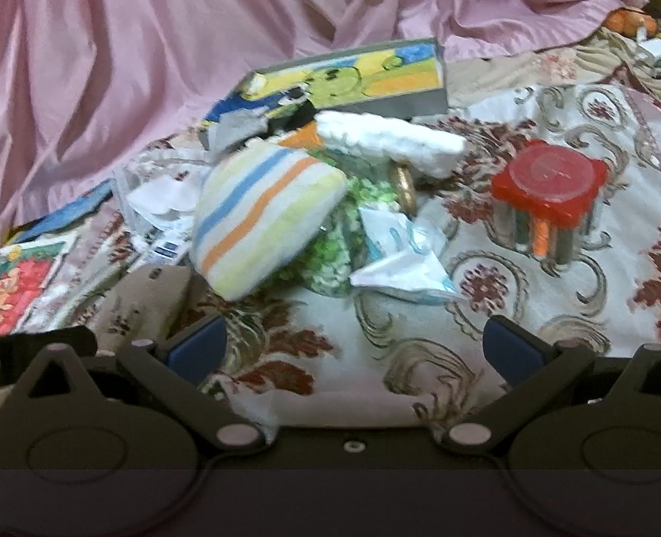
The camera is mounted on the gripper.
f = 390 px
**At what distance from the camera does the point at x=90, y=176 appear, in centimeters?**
The camera is 65 cm from the point at x=90, y=176.

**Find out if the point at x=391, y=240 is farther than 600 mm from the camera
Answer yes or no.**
no

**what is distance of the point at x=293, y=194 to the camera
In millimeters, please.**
About 257 mm.

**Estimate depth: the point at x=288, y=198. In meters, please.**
It's about 0.26 m away.

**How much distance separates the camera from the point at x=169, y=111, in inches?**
Approximately 28 in.

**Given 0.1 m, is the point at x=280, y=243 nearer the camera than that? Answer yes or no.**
no

